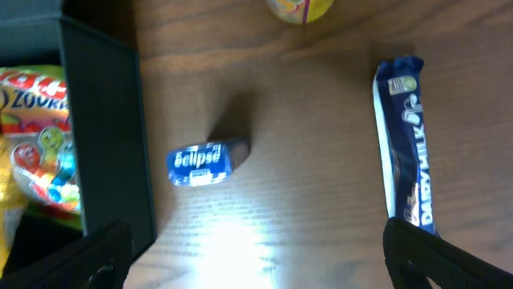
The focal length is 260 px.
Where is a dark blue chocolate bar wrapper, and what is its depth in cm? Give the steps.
Position in the image: (396, 87)
Opposite edges: (380, 148), (426, 144)
Span in pixels = √((426 - 380)² + (148 - 144)²) = 46 px
Physical span ≈ 3.3 cm
Distance = focal length · physical span / span in pixels = 260 · 3.3 / 46 = 18.7 cm
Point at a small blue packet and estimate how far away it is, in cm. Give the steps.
Position in the image: (203, 163)
Opposite edges: (206, 143), (211, 183)
Span in pixels = √((211 - 206)² + (183 - 143)²) = 40 px
Physical span ≈ 2.4 cm
Distance = focal length · physical span / span in pixels = 260 · 2.4 / 40 = 15.6 cm
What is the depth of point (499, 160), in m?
0.20
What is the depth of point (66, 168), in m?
0.21
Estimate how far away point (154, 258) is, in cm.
24.9
